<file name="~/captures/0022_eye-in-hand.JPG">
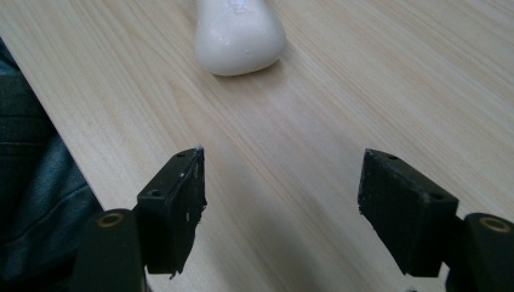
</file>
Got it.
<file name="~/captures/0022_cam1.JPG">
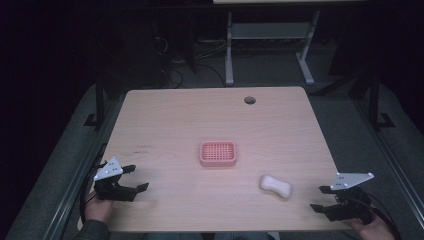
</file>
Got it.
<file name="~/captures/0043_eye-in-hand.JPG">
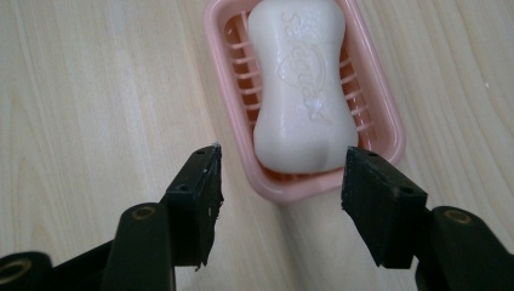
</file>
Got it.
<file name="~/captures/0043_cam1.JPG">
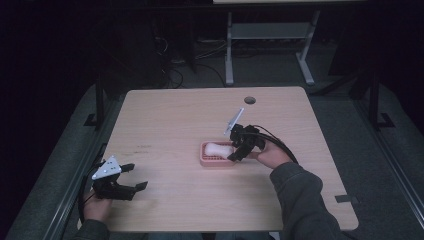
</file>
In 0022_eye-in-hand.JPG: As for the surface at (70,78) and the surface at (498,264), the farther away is the surface at (70,78).
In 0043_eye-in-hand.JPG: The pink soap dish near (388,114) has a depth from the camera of 136 millimeters.
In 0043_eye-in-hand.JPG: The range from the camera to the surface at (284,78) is 123 millimeters.
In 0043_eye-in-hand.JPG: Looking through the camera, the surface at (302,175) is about 135 millimeters away.
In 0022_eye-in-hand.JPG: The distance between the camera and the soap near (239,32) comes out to 135 millimeters.
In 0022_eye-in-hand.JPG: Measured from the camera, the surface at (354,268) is 126 millimeters away.
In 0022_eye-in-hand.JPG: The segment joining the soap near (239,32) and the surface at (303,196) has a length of 91 millimeters.
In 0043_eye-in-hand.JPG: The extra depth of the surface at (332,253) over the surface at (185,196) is 89 millimeters.
